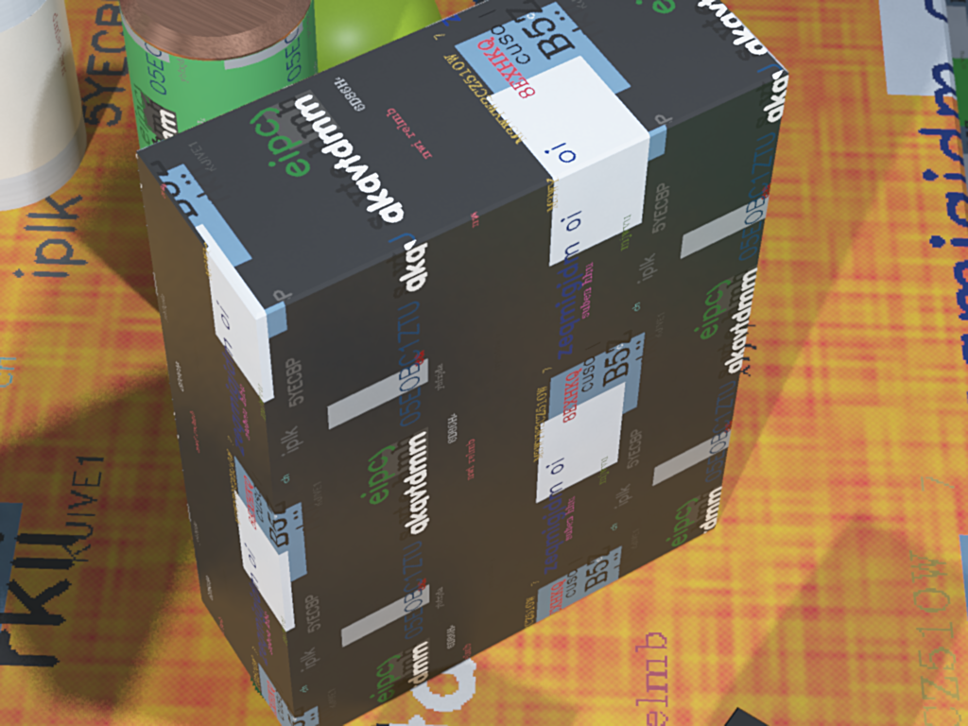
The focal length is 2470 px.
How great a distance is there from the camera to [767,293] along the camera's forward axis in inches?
30.67

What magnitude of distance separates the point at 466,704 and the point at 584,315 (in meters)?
0.143

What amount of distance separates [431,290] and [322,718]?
168 millimetres

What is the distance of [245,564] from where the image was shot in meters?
0.637

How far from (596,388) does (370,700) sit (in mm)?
119

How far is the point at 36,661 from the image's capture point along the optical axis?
27.37 inches

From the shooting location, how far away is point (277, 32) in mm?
662

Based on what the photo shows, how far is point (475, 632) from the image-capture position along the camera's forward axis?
68.8 centimetres

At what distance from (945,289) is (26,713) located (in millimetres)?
314

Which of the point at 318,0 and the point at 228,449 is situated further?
the point at 318,0

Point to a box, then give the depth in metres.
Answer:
(458,330), 0.572 metres

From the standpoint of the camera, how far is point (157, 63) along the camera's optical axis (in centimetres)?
66.6

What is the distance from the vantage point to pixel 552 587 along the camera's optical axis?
0.694 meters

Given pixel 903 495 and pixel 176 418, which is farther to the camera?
pixel 903 495

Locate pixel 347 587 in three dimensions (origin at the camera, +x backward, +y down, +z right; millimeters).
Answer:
(-630, 57, -35)

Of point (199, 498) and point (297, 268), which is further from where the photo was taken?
point (199, 498)

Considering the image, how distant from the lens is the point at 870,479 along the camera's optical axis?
737mm

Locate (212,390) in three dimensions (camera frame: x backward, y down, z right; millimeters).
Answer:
(-587, 7, -65)
